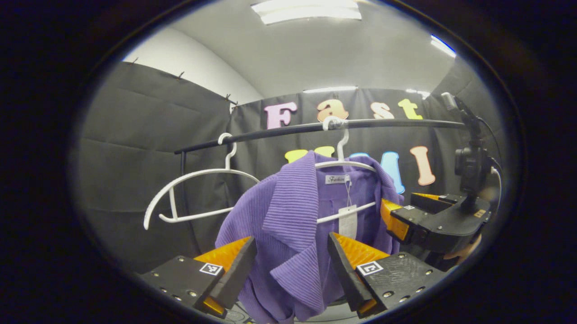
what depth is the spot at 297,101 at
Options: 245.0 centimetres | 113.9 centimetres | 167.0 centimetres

113.9 centimetres

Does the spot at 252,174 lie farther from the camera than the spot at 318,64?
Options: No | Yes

No

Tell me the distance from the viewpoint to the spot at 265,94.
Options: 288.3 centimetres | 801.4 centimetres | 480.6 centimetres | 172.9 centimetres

288.3 centimetres

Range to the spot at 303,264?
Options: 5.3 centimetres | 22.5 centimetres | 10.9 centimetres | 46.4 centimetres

10.9 centimetres

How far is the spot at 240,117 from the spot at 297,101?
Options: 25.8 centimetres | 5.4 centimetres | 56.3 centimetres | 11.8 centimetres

56.3 centimetres

